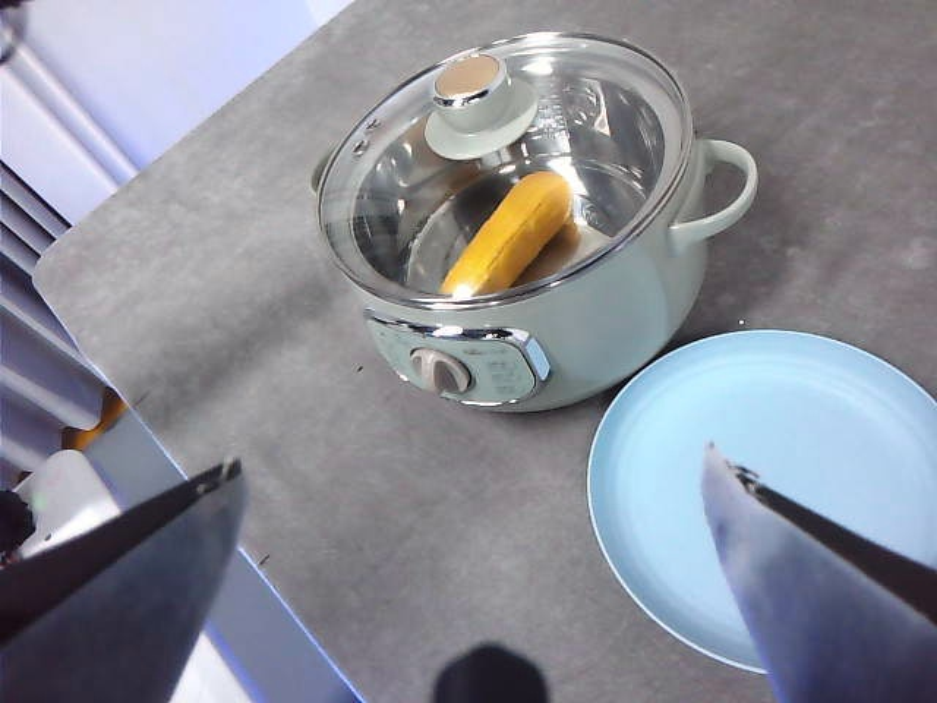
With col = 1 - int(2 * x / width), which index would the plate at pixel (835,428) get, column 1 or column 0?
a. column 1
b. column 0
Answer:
b. column 0
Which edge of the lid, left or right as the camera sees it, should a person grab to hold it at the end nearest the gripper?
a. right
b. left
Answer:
b. left
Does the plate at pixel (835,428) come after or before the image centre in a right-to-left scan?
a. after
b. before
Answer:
b. before
